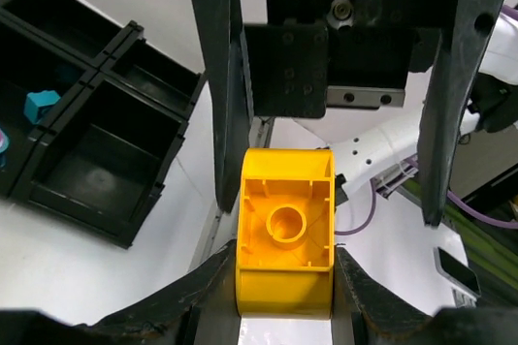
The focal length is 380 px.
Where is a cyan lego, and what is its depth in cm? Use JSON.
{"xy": [40, 105], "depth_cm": 43.0}
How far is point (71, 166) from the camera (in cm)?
45.2
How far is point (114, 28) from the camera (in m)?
0.574
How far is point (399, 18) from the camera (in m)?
0.170
